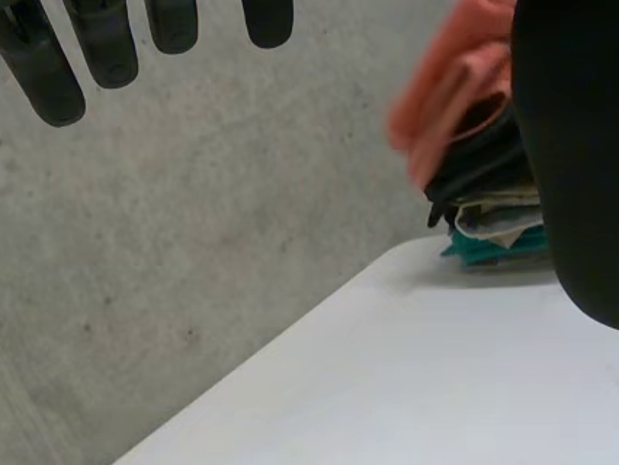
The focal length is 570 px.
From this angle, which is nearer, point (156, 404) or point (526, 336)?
point (526, 336)

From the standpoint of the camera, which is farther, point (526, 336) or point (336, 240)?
point (336, 240)

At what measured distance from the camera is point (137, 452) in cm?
64.6

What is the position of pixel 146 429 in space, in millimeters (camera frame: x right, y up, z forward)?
(-199, -240, 678)

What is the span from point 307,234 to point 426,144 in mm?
319

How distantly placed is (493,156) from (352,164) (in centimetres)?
40.4

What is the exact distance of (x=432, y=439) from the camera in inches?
17.24

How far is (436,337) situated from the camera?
599 mm

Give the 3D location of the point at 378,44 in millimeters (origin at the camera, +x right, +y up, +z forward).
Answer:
(127, 349, 1074)

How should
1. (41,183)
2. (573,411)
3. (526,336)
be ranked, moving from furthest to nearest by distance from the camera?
(41,183) → (526,336) → (573,411)

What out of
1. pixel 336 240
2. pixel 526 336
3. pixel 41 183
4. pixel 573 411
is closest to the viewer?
pixel 573 411

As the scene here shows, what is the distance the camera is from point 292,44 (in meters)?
0.930

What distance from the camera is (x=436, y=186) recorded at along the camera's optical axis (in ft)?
2.099

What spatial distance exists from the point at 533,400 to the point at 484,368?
0.232ft

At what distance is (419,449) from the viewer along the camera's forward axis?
432 millimetres

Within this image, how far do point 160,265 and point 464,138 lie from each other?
396mm

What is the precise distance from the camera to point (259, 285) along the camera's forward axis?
82.0 centimetres

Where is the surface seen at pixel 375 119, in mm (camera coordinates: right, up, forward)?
(118, 202, 1039)

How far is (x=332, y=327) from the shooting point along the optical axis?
0.763m

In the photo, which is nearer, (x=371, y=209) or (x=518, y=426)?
(x=518, y=426)

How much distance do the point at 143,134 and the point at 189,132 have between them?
0.070 m

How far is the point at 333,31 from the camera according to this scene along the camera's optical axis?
0.998m

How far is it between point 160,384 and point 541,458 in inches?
18.54
